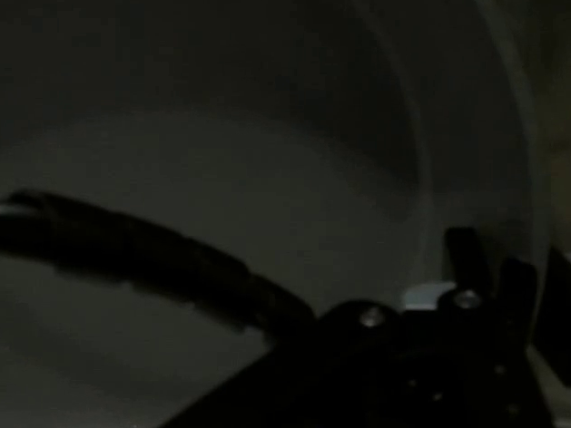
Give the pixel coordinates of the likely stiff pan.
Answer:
(185, 146)

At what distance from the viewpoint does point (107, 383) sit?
0.213 meters

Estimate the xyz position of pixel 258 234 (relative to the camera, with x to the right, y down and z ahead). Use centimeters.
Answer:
(-0.7, 0.6, 19.6)

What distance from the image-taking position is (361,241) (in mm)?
191

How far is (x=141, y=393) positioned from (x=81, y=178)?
68 millimetres

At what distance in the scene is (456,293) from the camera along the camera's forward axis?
0.127 m

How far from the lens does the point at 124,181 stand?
19.5cm

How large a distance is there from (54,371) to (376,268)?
10.2cm

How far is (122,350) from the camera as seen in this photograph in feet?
0.696

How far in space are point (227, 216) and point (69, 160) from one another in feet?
0.149

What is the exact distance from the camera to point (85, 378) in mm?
213

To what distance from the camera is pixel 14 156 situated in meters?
0.197

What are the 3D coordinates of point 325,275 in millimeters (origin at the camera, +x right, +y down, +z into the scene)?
(12, 18, 197)

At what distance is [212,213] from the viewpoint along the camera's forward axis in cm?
19.5
